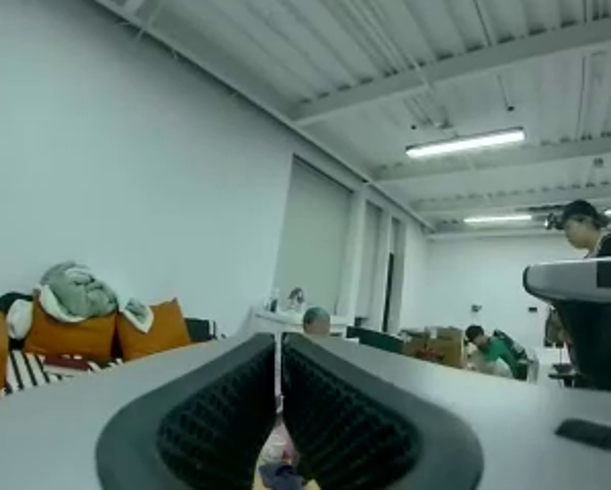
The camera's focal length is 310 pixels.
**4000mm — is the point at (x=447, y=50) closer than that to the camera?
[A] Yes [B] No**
A

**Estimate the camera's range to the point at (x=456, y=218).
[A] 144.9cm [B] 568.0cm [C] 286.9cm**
B

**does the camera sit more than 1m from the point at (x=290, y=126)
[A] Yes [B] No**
A

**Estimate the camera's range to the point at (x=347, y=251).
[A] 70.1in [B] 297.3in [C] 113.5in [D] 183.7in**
D

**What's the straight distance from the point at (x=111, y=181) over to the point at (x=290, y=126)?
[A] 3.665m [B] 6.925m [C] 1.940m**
C

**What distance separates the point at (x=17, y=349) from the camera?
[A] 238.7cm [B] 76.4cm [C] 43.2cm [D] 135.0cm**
D

